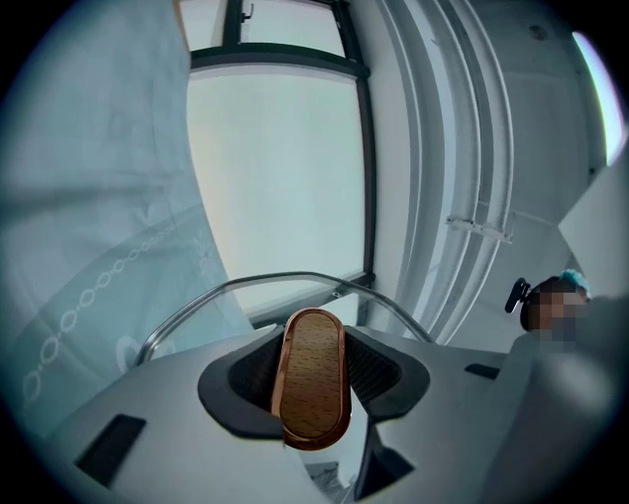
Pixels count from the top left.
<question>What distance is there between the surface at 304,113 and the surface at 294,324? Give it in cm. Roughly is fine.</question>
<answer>107 cm</answer>
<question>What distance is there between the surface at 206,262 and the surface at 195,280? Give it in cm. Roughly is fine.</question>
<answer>11 cm</answer>
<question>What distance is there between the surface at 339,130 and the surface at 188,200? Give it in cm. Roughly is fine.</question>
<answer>98 cm</answer>
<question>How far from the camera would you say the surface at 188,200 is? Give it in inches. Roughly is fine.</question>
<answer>12 in</answer>
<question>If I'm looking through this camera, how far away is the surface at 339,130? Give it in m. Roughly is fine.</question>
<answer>0.82 m</answer>
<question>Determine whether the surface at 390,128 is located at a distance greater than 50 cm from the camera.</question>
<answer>yep</answer>
